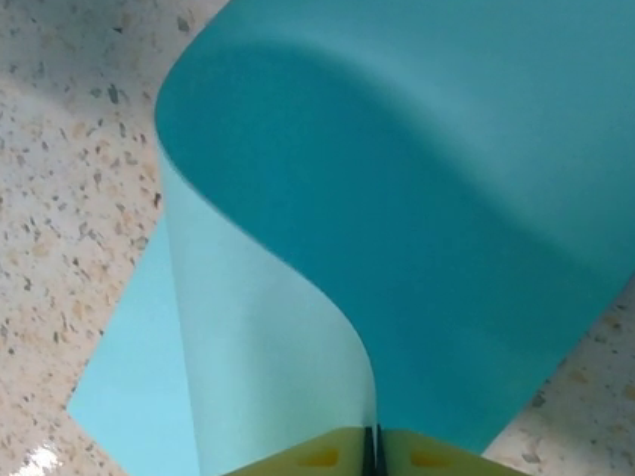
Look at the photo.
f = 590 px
The z-distance from the camera to the sheet at pixel 514,95 is eleven centimetres.
The z-distance from the camera to pixel 368,183 is twelve centimetres.
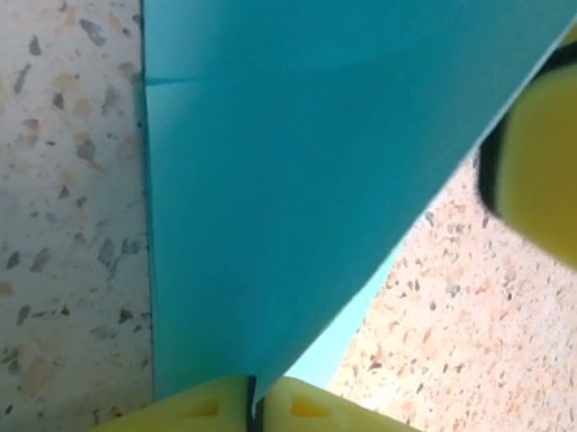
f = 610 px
The z-distance from the camera to the paper at pixel 341,45 is ten centimetres.
The z-distance from the camera to pixel 400,314 is thirteen centimetres.
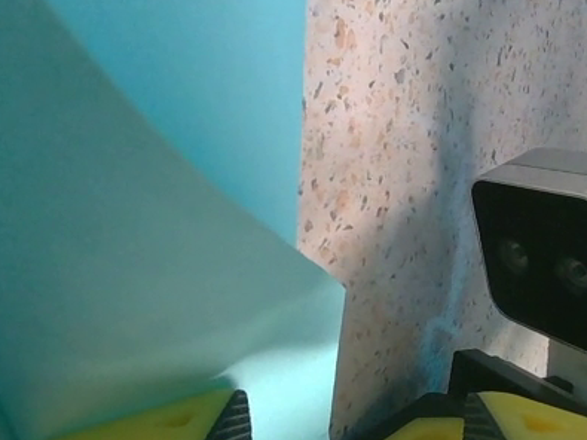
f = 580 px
The z-distance from the camera to pixel 553,185 is twelve centimetres.
The z-distance from the camera to the paper at pixel 98,147 is seven centimetres.
